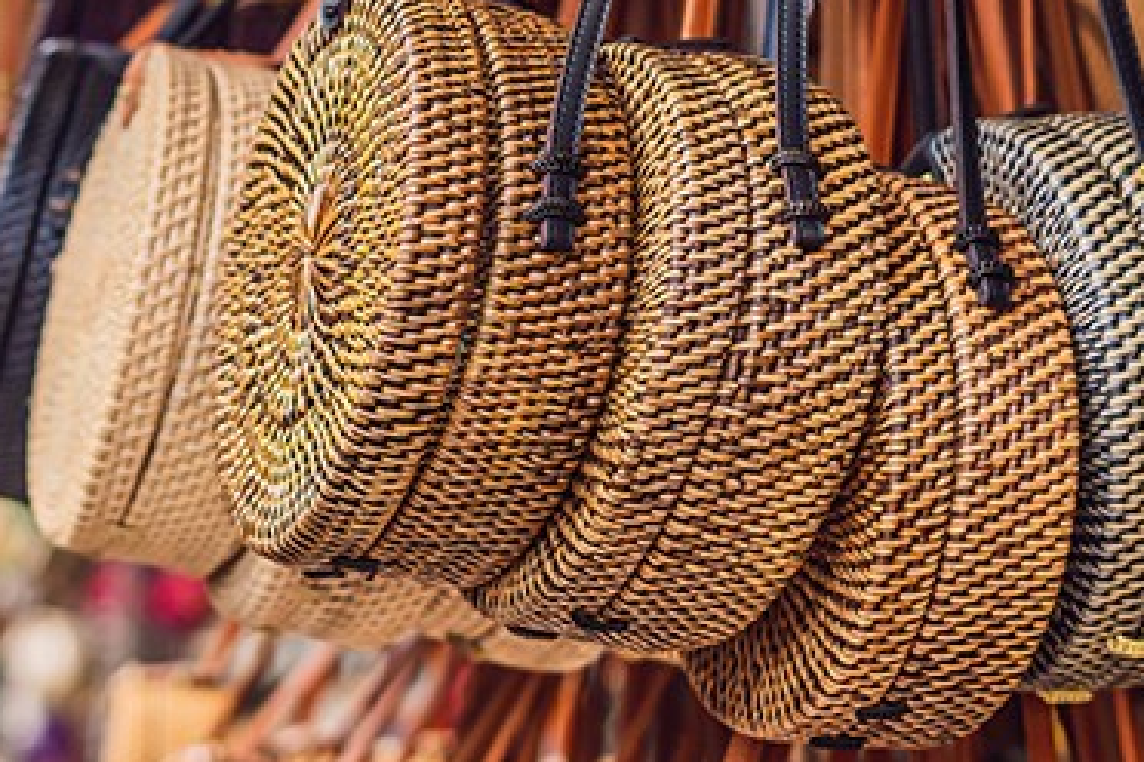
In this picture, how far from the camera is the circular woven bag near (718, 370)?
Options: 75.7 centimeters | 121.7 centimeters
121.7 centimeters
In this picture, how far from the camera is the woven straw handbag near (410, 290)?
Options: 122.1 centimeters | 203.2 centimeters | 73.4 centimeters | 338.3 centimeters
122.1 centimeters
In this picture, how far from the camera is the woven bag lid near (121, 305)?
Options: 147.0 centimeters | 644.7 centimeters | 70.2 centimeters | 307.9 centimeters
147.0 centimeters
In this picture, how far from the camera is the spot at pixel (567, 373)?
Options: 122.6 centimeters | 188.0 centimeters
122.6 centimeters
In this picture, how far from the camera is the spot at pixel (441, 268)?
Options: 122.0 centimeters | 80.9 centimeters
122.0 centimeters
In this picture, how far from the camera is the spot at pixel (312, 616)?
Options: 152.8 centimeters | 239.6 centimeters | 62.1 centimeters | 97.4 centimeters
152.8 centimeters
